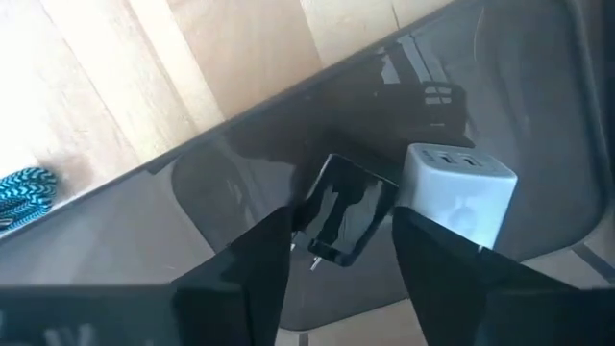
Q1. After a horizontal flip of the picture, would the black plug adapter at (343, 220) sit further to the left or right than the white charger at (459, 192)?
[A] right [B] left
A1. [A]

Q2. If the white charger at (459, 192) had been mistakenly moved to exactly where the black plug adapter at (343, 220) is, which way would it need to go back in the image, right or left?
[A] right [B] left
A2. [A]

